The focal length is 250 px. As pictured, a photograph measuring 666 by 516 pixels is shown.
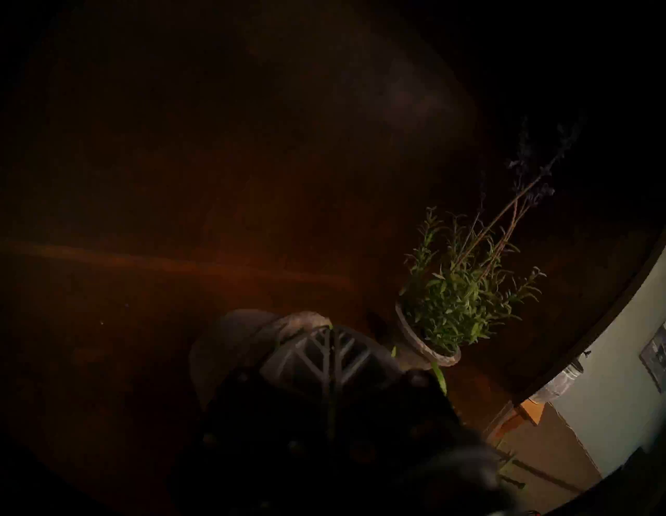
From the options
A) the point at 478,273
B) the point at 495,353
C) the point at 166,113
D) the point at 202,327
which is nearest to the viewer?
the point at 166,113

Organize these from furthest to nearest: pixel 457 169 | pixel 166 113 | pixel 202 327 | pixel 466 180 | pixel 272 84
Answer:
pixel 466 180
pixel 457 169
pixel 202 327
pixel 272 84
pixel 166 113

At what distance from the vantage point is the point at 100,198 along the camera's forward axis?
0.586ft

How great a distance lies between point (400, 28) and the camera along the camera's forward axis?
0.20m

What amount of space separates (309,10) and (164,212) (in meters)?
0.21

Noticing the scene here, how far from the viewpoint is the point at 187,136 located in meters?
0.19

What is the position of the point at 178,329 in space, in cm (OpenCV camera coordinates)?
(-12.8, 5.8, 19.8)

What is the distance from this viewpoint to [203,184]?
0.716 ft

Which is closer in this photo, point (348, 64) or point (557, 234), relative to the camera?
point (348, 64)

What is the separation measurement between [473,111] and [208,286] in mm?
388

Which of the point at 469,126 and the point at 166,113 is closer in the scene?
the point at 166,113

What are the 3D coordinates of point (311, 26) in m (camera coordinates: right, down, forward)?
(-0.016, -0.183, 0.171)

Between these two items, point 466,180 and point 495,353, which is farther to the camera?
point 495,353

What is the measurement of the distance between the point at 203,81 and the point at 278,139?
78 mm

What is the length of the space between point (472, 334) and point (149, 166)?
33.5cm

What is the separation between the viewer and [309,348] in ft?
0.34

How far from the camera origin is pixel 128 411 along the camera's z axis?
0.13 m

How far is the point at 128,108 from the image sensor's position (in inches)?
5.99

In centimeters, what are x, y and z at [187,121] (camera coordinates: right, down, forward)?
(-11.3, -10.8, 17.9)

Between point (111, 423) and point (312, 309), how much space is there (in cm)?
22.2

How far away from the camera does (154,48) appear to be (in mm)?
134

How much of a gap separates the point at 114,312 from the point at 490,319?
0.35 metres

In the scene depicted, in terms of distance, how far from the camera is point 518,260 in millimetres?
427
